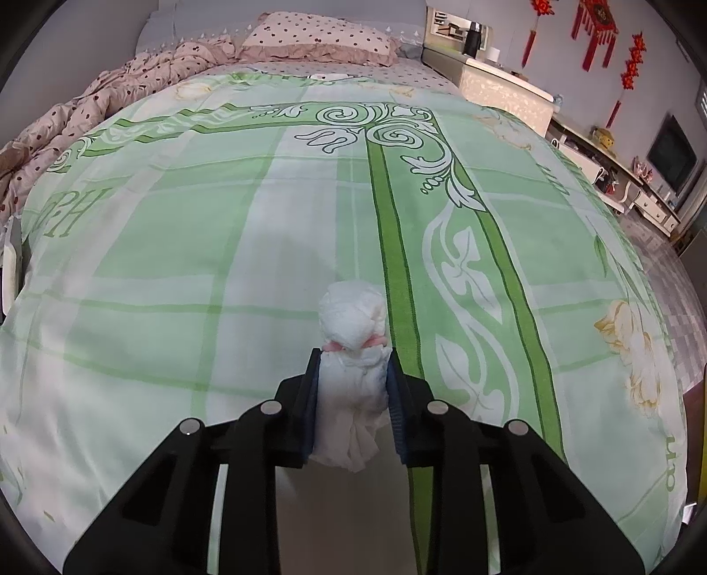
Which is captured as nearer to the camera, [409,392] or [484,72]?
[409,392]

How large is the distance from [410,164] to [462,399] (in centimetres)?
21.5

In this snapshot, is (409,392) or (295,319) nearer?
(409,392)

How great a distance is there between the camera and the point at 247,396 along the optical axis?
0.370 feet

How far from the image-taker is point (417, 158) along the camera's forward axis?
252mm

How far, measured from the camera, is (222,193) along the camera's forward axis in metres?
0.196

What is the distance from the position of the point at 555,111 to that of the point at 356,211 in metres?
2.501

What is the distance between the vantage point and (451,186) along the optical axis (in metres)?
0.228

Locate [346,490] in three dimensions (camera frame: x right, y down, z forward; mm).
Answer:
(-4, 90, 95)

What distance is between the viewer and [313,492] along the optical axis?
0.093m

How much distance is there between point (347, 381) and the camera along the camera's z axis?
0.342 ft

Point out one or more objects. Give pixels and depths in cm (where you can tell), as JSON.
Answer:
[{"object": "pink dotted quilt", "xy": [88, 115]}, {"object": "crumpled white tissue wad", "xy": [351, 354], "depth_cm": 10.7}, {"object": "bedside cabinet", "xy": [504, 92], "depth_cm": 74.5}, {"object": "green patterned bedspread", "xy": [220, 247], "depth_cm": 16.2}]

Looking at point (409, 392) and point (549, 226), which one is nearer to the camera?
point (409, 392)

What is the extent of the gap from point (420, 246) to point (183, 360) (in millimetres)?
163

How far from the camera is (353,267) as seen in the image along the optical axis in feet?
0.545

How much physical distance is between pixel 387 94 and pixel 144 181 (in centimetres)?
39.4

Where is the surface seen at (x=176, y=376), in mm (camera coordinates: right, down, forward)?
(-91, 45, 111)

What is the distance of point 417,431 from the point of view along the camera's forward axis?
0.073 m
